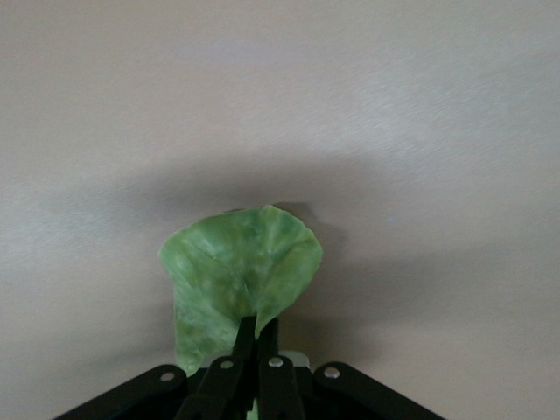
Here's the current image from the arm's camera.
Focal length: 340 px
the leaf range from camera - 15.6 cm.
